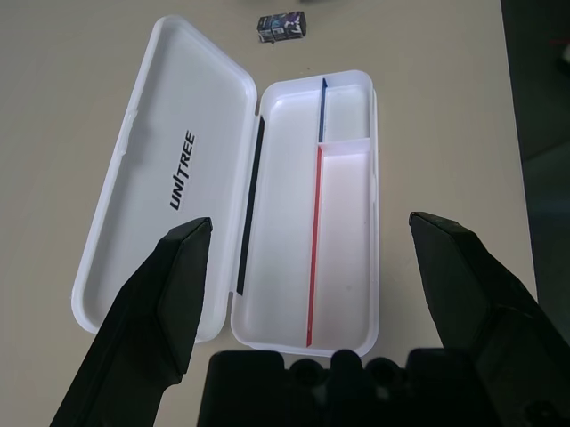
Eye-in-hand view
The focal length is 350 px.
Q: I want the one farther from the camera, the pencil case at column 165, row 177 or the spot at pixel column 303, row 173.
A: The spot at pixel column 303, row 173
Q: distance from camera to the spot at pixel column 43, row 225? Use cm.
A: 31.2 cm
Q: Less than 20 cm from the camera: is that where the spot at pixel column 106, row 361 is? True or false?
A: True
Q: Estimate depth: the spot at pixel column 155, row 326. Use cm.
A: 8.1 cm
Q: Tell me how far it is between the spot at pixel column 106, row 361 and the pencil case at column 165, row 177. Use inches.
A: 5.8 in
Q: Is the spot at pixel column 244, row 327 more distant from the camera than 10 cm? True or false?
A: True
